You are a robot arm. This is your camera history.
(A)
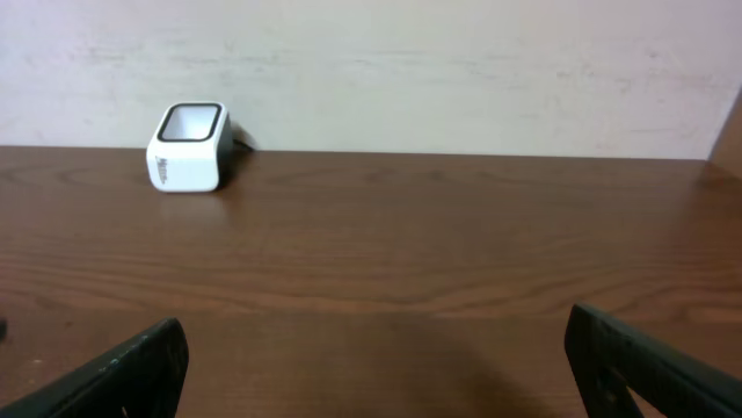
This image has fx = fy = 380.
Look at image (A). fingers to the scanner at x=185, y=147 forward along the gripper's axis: 0.38 meters
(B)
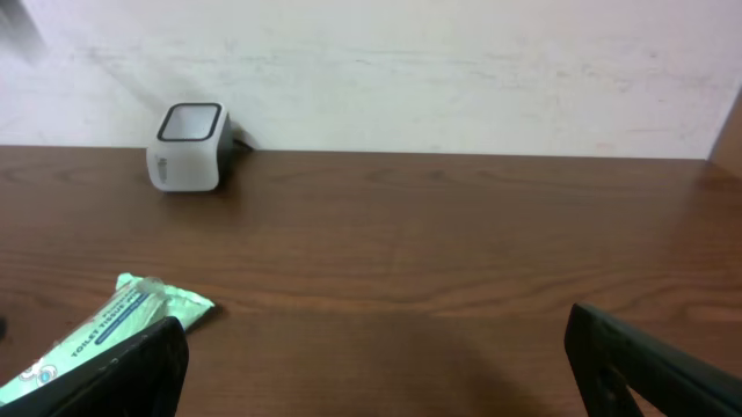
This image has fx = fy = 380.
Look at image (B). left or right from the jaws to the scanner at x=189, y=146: left
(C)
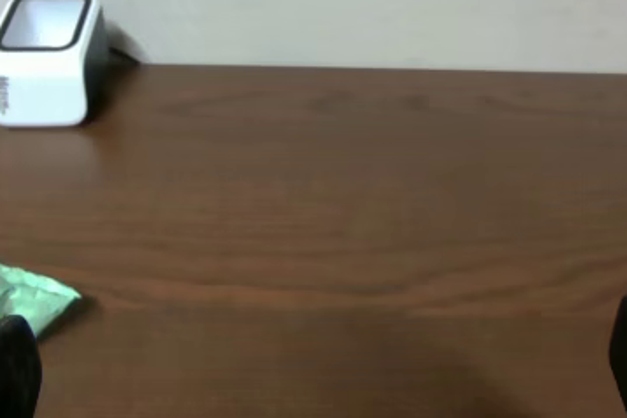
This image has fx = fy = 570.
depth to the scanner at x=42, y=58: 0.46 meters
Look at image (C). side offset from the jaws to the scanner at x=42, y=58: left by 0.22 meters
